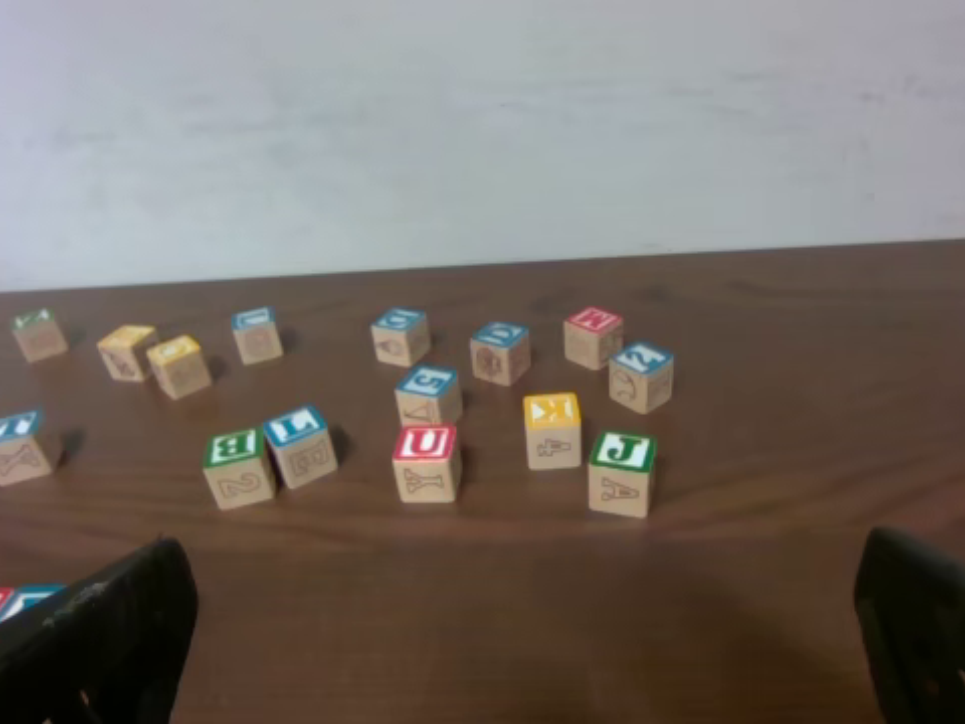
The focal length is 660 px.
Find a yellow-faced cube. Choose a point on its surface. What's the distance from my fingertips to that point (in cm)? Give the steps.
Where the fingertips would meet: pixel (512, 598), depth ≈ 9.5 cm
Yellow-faced cube: pixel (133, 338), depth ≈ 47.4 cm
Forward = object depth - fingertip depth = 47.4 - 9.5 = 37.9 cm
Right of the fingertips ≈ -27.8 cm
Down from the fingertips ≈ -4.9 cm
Straight-line distance = √(forward² + right² + down²) = √(37.9² + (-27.8)² + (-4.9)²) = 47.3 cm
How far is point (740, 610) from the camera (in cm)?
27.7
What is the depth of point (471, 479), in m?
0.36
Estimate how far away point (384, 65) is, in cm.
54.4
